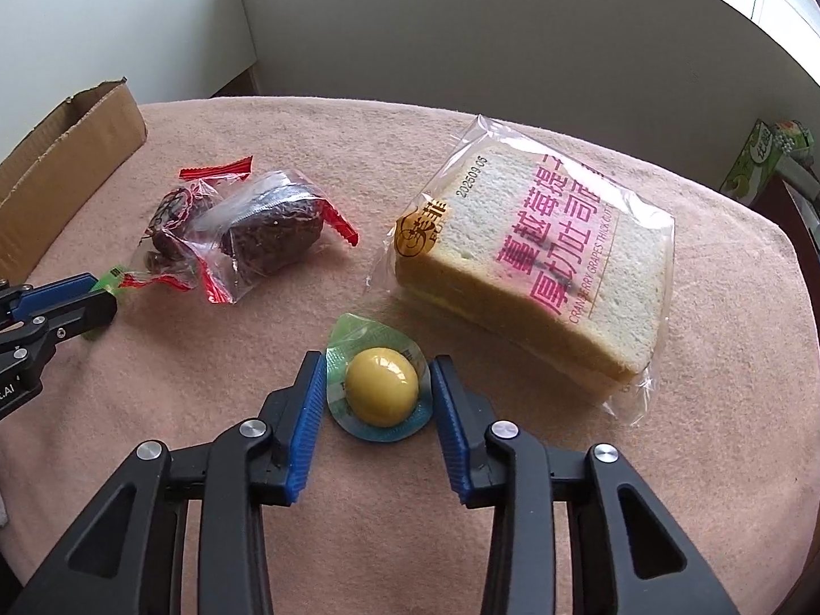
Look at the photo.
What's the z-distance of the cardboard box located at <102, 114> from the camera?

Roughly 7.6in from the viewpoint.

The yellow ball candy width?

Around 0.9in across.

